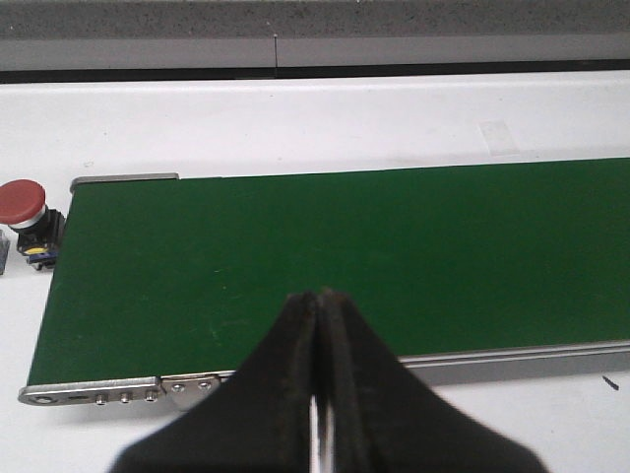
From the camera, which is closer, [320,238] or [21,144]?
[320,238]

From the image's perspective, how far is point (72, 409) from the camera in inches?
13.23

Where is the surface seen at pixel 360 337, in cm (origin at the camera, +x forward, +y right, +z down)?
(8.9, 0.8, 2.3)

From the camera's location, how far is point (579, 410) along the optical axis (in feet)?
1.144

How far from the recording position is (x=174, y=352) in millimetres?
292

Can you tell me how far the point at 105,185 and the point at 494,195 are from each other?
0.958 feet

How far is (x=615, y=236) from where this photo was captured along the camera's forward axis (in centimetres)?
35.2

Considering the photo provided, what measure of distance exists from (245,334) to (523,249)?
201 millimetres

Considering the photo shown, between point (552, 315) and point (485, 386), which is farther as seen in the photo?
point (485, 386)

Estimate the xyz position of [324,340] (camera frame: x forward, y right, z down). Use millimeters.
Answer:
(100, 2, 26)

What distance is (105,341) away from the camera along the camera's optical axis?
11.59 inches

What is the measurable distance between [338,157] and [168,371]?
0.264m

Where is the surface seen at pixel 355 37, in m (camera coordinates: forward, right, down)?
(0.505, 0.042, -0.184)

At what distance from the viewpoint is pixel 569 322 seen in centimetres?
31.2

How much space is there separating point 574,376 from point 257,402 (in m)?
0.367

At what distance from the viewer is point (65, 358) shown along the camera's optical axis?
288 mm

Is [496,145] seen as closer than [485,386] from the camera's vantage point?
No

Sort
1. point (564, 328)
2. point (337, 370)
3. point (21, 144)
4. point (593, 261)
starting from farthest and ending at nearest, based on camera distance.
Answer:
point (21, 144) > point (593, 261) > point (564, 328) > point (337, 370)

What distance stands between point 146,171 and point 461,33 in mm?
350

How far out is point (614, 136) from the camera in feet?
1.650

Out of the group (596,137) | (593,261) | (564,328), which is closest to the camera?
(564,328)

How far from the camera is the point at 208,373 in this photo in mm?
286

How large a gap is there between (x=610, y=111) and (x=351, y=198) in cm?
34.6
